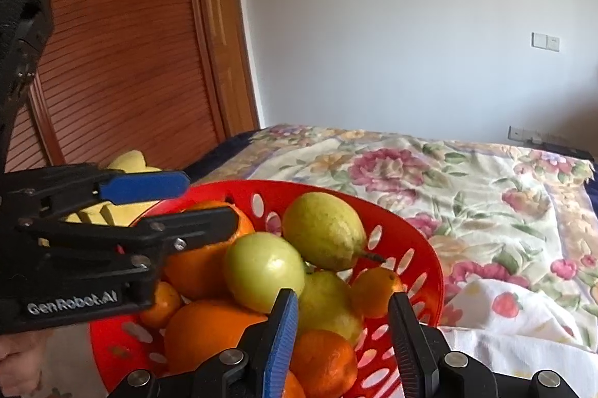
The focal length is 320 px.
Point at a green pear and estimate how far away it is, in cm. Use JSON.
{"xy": [320, 224], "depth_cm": 22.0}
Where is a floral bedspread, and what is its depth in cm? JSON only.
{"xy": [505, 213], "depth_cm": 79.3}
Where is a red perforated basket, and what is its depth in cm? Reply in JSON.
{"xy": [123, 345], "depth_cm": 16.7}
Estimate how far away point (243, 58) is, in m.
1.929
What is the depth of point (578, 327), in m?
0.458
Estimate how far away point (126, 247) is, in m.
0.102
